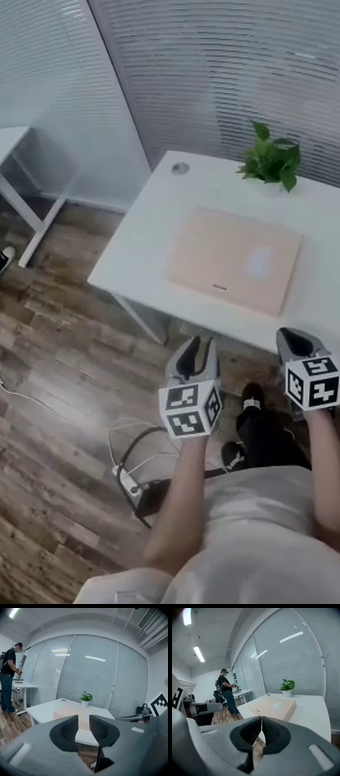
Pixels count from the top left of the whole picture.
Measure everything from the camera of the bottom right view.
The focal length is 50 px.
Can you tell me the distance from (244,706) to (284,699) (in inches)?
16.86

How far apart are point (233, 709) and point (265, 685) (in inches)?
60.49

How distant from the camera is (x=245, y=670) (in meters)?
1.736

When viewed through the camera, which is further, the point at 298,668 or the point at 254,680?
the point at 254,680

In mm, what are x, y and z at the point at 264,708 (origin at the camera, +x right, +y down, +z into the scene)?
(57, 113, 320)

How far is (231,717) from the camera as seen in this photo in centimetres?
179.9

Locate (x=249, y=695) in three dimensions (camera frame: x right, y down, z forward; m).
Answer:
(-0.249, 0.141, 2.021)

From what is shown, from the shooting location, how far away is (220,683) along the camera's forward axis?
1.456 metres

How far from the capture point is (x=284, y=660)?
0.606m

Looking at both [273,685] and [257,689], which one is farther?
[257,689]

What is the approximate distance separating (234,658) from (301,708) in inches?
124.48

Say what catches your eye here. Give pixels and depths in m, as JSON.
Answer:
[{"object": "white pot", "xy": [287, 694], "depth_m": 0.466}]

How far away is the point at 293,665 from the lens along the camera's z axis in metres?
0.531

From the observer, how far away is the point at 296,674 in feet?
1.755

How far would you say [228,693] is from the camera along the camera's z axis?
1.555m

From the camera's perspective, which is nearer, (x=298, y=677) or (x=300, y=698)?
(x=300, y=698)

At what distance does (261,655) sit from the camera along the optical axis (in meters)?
0.929

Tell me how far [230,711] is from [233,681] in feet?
7.776
